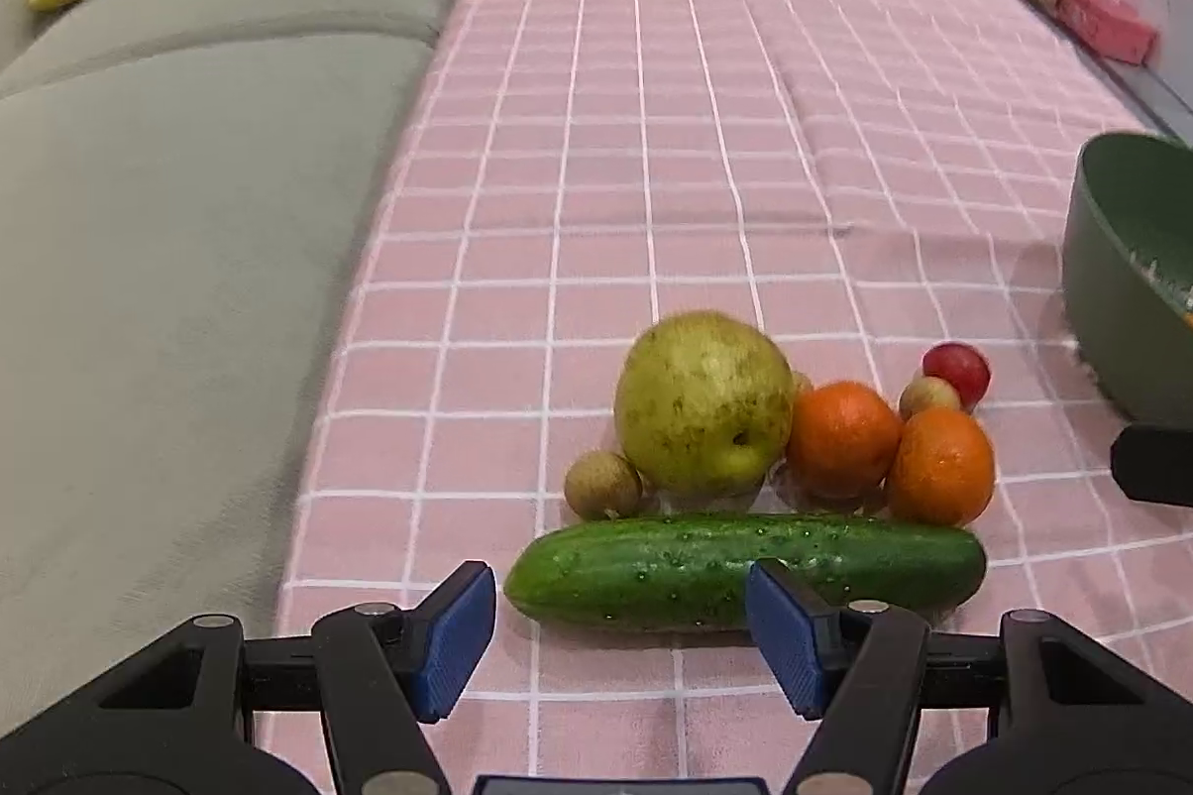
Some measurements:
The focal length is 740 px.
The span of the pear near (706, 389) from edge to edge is 59mm.
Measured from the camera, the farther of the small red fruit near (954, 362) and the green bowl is the green bowl.
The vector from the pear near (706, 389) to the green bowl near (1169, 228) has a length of 335mm.
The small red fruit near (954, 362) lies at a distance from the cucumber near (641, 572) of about 166mm.
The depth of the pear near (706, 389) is 231mm.
